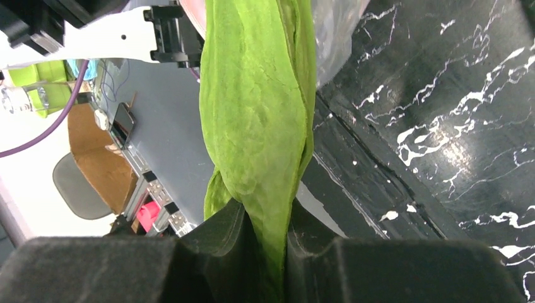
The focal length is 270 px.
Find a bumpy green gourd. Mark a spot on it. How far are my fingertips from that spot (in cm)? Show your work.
Where the fingertips would meet: at (264, 189), depth ~ 14.9 cm
Bumpy green gourd: at (258, 52), depth ~ 9.7 cm
Forward = object depth - fingertip depth = 9.7 - 14.9 = -5.2 cm
Right of the fingertips ~ -0.1 cm
Down from the fingertips ~ -5.5 cm
Straight-line distance = sqrt(forward**2 + right**2 + down**2) = sqrt((-5.2)**2 + (-0.1)**2 + (-5.5)**2) = 7.6 cm
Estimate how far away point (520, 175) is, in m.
0.29
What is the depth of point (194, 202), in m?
0.68
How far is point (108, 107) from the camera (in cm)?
78.8
